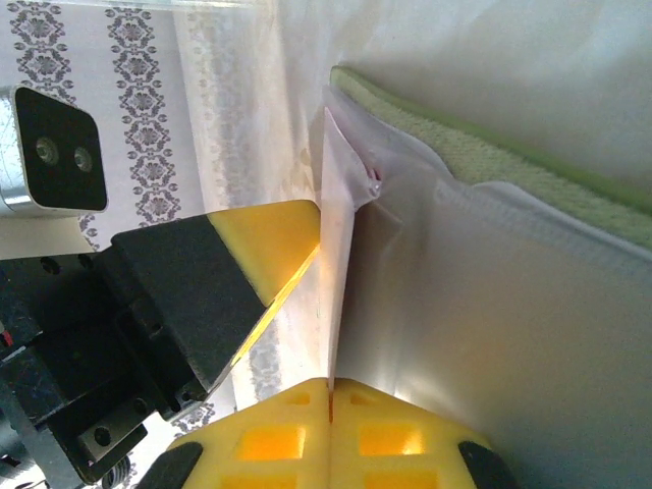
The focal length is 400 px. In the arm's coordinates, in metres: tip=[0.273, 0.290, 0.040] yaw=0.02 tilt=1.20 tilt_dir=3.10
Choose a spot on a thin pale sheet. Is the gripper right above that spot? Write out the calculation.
Thin pale sheet: pixel (334, 245)
Where the gripper would land: (430, 370)
Offset right in the picture ≈ -0.052 m
Offset up in the picture ≈ 0.016 m
Picture right, in the arm's axes = (cos(yaw), sin(yaw)) = (cos(0.02), sin(0.02)) = (1.000, 0.020)
Picture up, in the arm's axes = (-sin(yaw), cos(yaw)) = (-0.020, 1.000)
Move = offset right * picture right + offset up * picture up = -0.052 * (1.000, 0.020) + 0.016 * (-0.020, 1.000) = (-0.052, 0.015) m
New position = tip + move = (0.273, 0.290) + (-0.052, 0.015) = (0.221, 0.305) m
Length of the move = sqrt((-0.052)^2 + 0.015^2) = 0.054 m
Lined up (within 0.02 m)? 0.054 >= 0.02, so no
